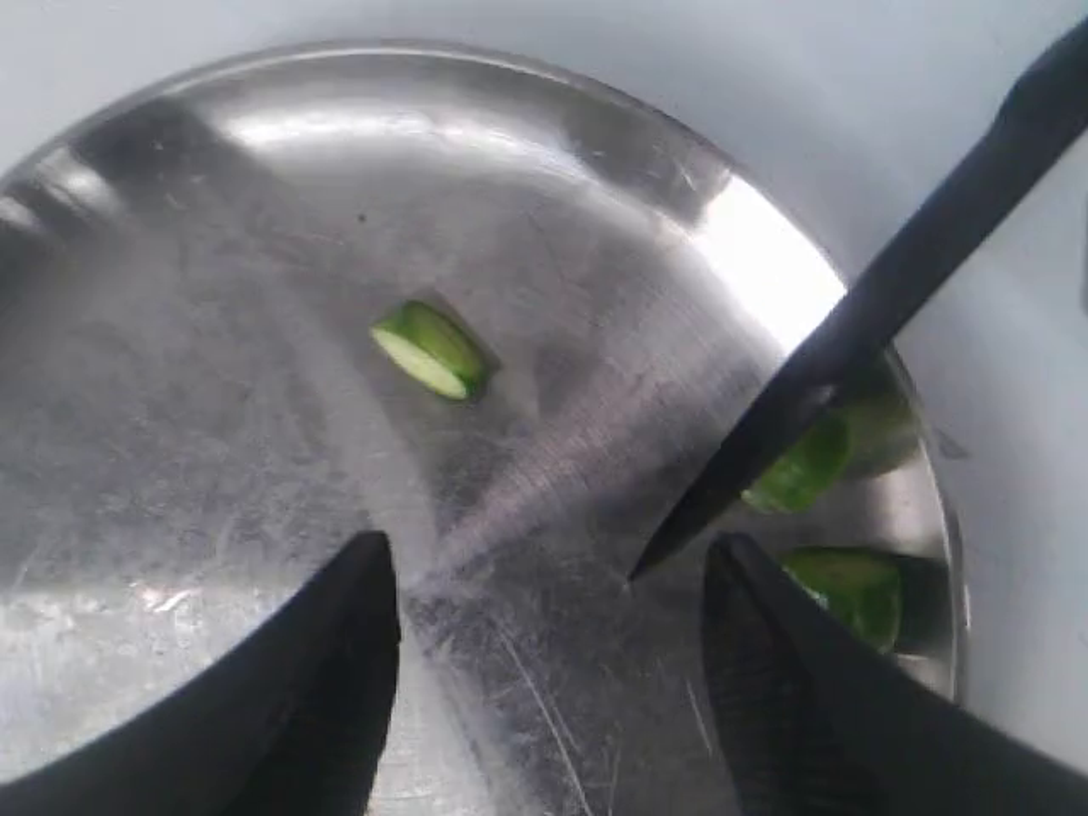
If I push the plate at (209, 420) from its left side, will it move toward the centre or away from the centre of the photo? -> Toward the centre
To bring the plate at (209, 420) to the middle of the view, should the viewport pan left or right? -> Left
